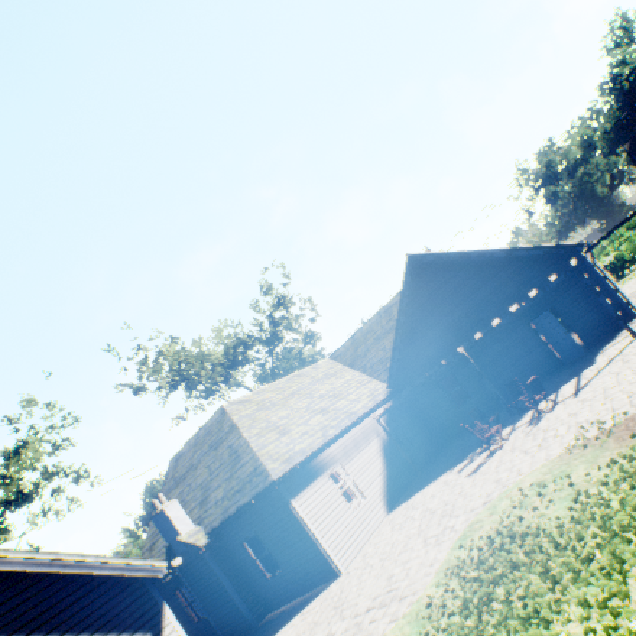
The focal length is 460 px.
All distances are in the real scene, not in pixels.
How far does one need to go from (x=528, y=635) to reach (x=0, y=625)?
881cm

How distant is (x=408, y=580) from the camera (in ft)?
30.1

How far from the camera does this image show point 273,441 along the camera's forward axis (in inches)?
658

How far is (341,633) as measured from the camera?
9053 mm

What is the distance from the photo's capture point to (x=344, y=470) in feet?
53.4

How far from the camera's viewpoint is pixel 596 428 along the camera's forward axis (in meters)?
9.58

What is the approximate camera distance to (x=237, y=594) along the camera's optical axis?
49.2 ft

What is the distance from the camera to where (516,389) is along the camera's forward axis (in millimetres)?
15958

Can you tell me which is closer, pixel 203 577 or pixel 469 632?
pixel 469 632

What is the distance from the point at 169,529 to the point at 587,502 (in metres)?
14.1

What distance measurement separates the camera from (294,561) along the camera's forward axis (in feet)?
46.4

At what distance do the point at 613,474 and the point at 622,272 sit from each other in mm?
30742

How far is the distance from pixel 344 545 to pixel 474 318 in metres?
11.1

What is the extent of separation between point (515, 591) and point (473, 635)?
0.88 metres

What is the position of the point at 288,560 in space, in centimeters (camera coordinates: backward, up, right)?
(-1424, -786, -95)

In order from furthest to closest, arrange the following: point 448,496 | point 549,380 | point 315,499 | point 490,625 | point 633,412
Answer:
point 549,380 → point 315,499 → point 448,496 → point 633,412 → point 490,625

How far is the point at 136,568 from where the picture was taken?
945cm

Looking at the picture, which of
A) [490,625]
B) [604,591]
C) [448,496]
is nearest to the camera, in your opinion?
[604,591]

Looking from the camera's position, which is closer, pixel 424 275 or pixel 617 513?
pixel 617 513

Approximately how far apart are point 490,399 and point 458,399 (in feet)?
19.5

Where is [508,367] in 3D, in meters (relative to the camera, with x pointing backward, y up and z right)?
(-19.52, -2.26, 8.28)

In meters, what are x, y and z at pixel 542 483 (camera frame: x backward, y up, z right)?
(-8.89, -3.41, 4.60)

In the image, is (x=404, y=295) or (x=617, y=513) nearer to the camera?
(x=617, y=513)
